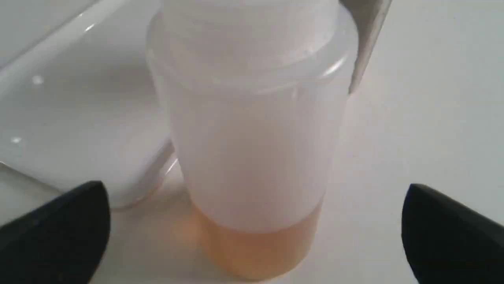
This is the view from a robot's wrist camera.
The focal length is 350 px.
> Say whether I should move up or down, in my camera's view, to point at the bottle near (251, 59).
Up.
